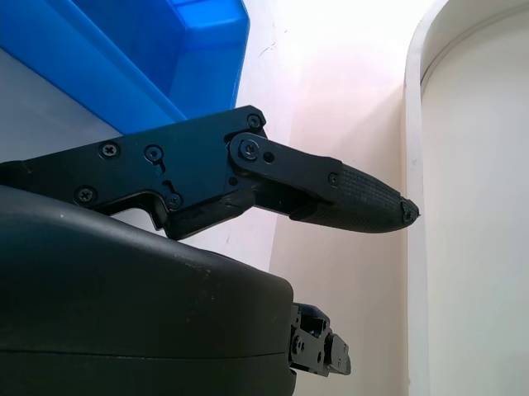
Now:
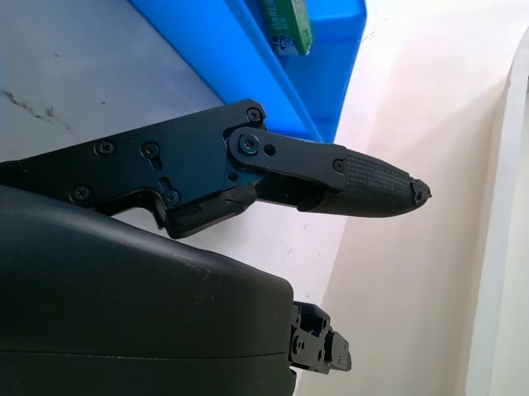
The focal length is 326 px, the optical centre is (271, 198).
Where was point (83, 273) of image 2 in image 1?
on the gripper
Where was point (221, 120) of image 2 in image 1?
on the gripper
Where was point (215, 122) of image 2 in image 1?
on the gripper
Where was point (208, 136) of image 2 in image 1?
on the gripper
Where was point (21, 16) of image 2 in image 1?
out of view
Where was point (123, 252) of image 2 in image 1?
on the gripper
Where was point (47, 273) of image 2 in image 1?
on the gripper
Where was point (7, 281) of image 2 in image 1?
on the gripper
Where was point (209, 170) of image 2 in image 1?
on the gripper
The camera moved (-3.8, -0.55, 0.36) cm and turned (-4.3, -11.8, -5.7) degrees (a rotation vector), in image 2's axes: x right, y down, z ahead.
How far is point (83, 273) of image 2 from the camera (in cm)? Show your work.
In image 1: it moves with the camera, so can't triangulate
Depth ~ 5.2 cm
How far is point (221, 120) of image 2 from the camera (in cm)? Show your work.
In image 1: it moves with the camera, so can't triangulate
Depth ~ 8.1 cm
